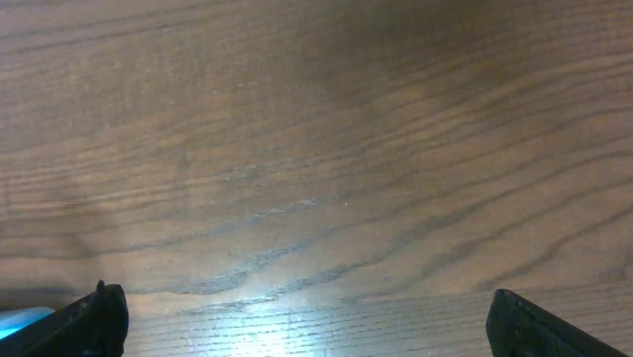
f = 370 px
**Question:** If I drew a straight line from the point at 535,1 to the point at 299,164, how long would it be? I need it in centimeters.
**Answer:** 16.2 centimetres

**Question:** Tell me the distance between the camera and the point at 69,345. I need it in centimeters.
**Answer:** 7.1 centimetres

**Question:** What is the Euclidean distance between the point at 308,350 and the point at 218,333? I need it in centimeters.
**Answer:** 6.0 centimetres

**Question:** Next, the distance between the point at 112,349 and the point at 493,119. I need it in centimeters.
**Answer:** 20.9 centimetres

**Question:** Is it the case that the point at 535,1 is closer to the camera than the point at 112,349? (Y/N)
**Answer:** N

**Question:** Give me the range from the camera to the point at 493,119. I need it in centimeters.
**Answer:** 21.0 centimetres

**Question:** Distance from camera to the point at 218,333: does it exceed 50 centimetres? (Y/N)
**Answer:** N

